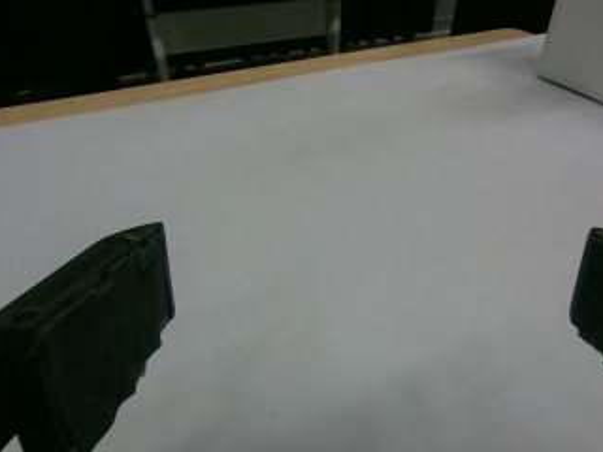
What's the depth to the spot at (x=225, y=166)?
It's about 30.2 cm away.
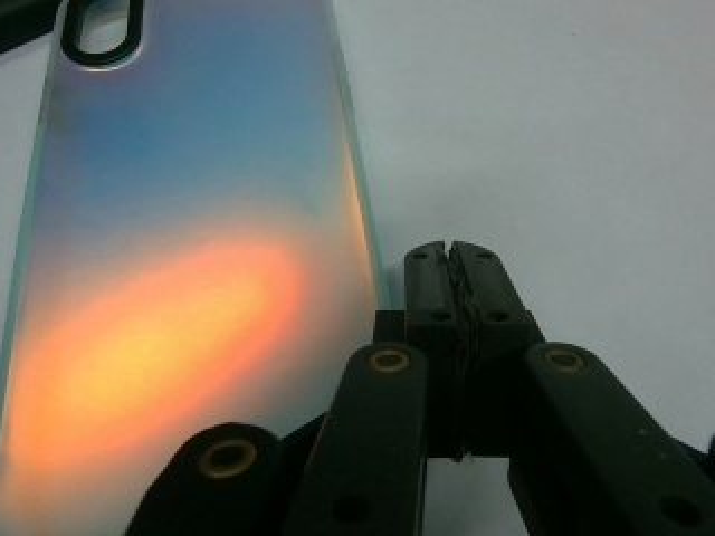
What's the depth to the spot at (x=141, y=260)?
It's about 10.1 cm away.
